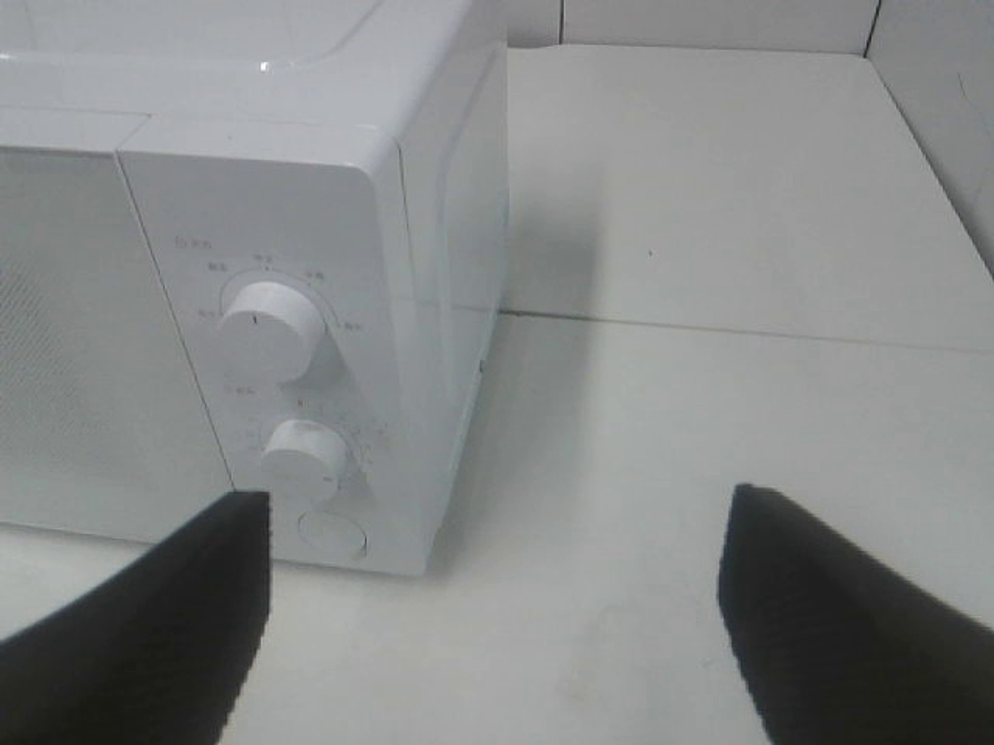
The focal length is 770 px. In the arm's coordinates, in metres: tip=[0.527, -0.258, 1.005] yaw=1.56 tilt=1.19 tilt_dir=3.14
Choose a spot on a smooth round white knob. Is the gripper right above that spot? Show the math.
Smooth round white knob: at (271, 329)
Where the gripper would land: below the image
Error right in the image ~ -0.083 m
Error up in the image ~ 0.153 m
Image right, in the arm's axes = (cos(yaw), sin(yaw)) = (cos(1.56), sin(1.56)) = (0.011, 1.000)
Image up, in the arm's axes = (-sin(yaw), cos(yaw)) = (-1.000, 0.011)
Move = error right * image right + error up * image up = -0.083 * (0.011, 1.000) + 0.153 * (-1.000, 0.011) = (-0.154, -0.081) m
Target = tip + move = (0.527, -0.258) + (-0.154, -0.081) = (0.373, -0.339) m
Length of the move = sqrt((-0.154)**2 + (-0.081)**2) = 0.174 m
Lined up (within 0.02 m)? 0.174 >= 0.02, so no
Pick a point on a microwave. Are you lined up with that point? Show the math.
Microwave: at (253, 193)
Where the gripper would land: below the image
Error right in the image ~ -0.084 m
Error up in the image ~ 0.174 m
Image right, in the arm's axes = (cos(yaw), sin(yaw)) = (cos(1.56), sin(1.56)) = (0.011, 1.000)
Image up, in the arm's axes = (-sin(yaw), cos(yaw)) = (-1.000, 0.011)
Move = error right * image right + error up * image up = -0.084 * (0.011, 1.000) + 0.174 * (-1.000, 0.011) = (-0.175, -0.082) m
Target = tip + move = (0.527, -0.258) + (-0.175, -0.082) = (0.352, -0.340) m
Length of the move = sqrt((-0.175)**2 + (-0.082)**2) = 0.193 m
Lined up (within 0.02 m)? 0.193 >= 0.02, so no
